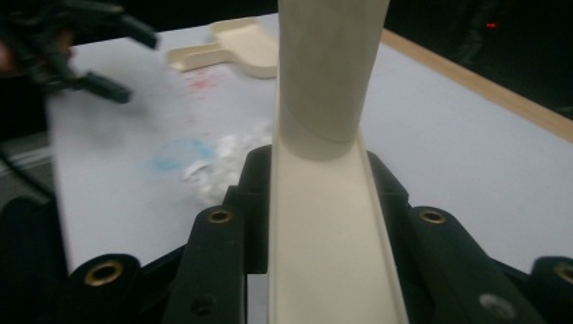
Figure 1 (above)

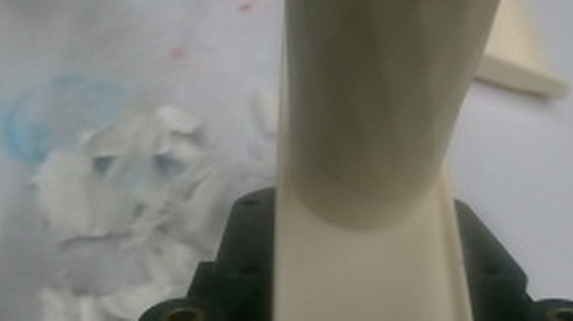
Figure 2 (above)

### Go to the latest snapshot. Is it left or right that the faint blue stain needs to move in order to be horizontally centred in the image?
right

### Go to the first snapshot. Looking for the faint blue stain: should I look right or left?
left

